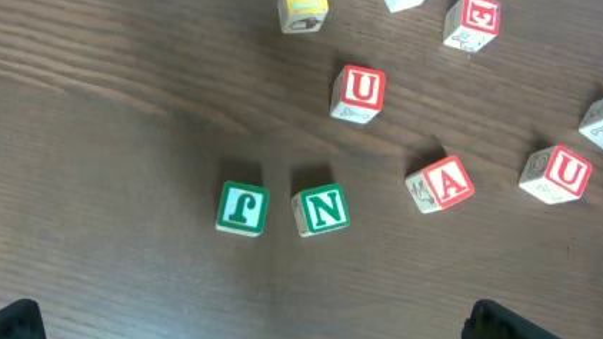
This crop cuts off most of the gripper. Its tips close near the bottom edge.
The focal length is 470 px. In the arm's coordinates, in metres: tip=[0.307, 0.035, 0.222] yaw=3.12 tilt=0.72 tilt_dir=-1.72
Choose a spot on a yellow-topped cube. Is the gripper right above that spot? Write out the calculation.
Yellow-topped cube: pixel (302, 5)
Where the gripper would land: (208, 298)
Gap right in the image ≈ 0.061 m
Gap up in the image ≈ 0.211 m
Image right, in the arm's axes = (cos(yaw), sin(yaw)) = (cos(3.12), sin(3.12)) = (-1.000, 0.022)
Image up, in the arm's axes = (-sin(yaw), cos(yaw)) = (-0.022, -1.000)
Move = gap right × image right + gap up × image up = 0.061 × (-1.000, 0.022) + 0.211 × (-0.022, -1.000) = (-0.066, -0.210) m
New position = tip + move = (0.307, 0.035) + (-0.066, -0.210) = (0.241, -0.175) m
Length of the move = √((-0.066)² + (-0.210)²) = 0.220 m
Lined up (within 0.02 m)? 0.220 ≥ 0.02, so no
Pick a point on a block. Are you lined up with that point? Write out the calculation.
Block: pixel (556, 170)
Where the gripper would land: (208, 298)
Gap right in the image ≈ 0.245 m
Gap up in the image ≈ 0.090 m
Image right, in the arm's axes = (cos(yaw), sin(yaw)) = (cos(3.12), sin(3.12)) = (-1.000, 0.022)
Image up, in the arm's axes = (-sin(yaw), cos(yaw)) = (-0.022, -1.000)
Move = gap right × image right + gap up × image up = 0.245 × (-1.000, 0.022) + 0.090 × (-0.022, -1.000) = (-0.247, -0.085) m
New position = tip + move = (0.307, 0.035) + (-0.247, -0.085) = (0.060, -0.050) m
Length of the move = √((-0.247)² + (-0.085)²) = 0.261 m
Lined up (within 0.02 m)? 0.261 ≥ 0.02, so no
